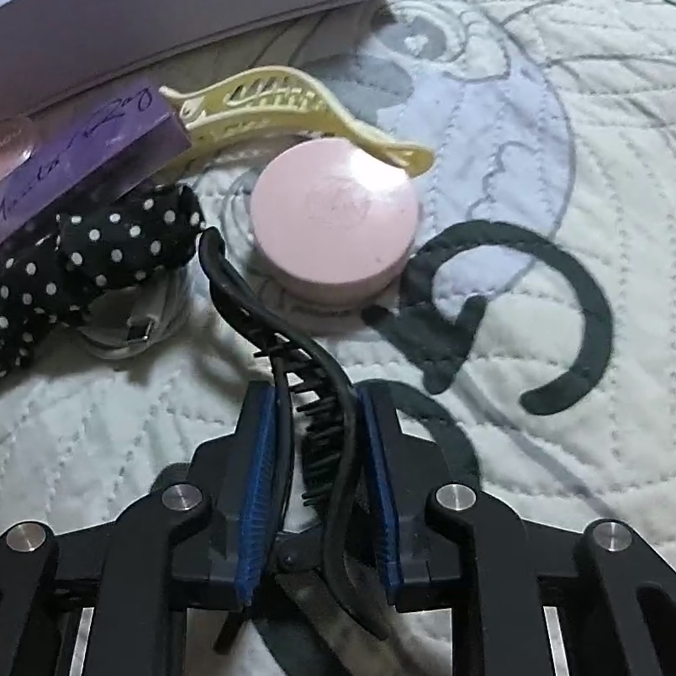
For the pink round compact at (335, 215), the width is 5.0 cm.
From the lens, the black polka-dot bow clip at (18, 295) is about 13.1 cm away.
